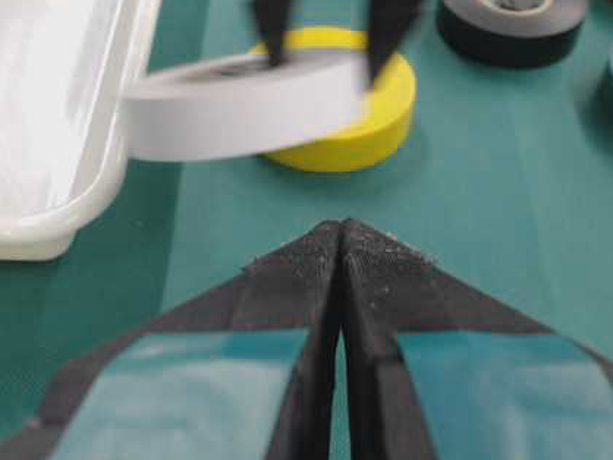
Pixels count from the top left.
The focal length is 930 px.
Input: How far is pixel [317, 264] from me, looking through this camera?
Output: 5.0 inches
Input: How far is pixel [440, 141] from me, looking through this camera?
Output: 15.7 inches
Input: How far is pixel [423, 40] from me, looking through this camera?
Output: 17.7 inches
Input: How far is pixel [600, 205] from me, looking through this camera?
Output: 14.8 inches
